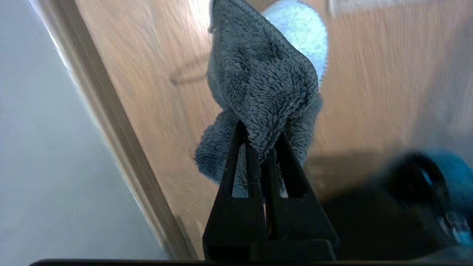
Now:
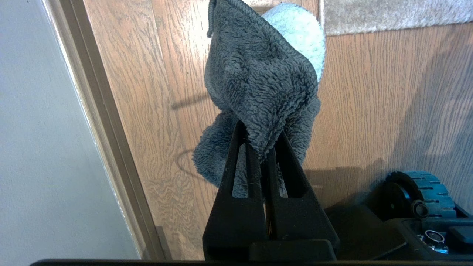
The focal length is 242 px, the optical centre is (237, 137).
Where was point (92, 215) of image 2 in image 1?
[110, 213]
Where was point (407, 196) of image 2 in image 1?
[427, 178]
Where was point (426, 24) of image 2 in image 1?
out of view
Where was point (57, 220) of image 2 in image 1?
[77, 223]
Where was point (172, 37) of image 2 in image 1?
[172, 31]
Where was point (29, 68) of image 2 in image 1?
[28, 77]
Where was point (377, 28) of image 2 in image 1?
out of view
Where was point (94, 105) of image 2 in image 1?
[99, 106]
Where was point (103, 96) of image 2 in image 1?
[107, 95]
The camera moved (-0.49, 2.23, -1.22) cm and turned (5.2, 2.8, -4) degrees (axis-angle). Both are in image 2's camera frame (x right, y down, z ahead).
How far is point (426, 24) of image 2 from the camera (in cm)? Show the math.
Match in image 1: out of view, so can't triangulate
Depth by eye ≈ 40.3 cm
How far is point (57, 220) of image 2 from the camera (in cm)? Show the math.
Match in image 1: (77, 223)
Lens distortion: small
Without the rotation = (77, 223) rotated by (-5.2, -2.8, 4) degrees = (46, 239)
Shift in y = 239 - 220 = 19 px
Pixels from centre = 239 - 137 = 102 px
Depth = (focal length × move down - pixels from centre × move ahead) / shift = (242 × 2.23 - 102 × (-1.22)) / 19 = (539.66 - (-124.44)) / 19 = 664.1 / 19 = 35.0 cm
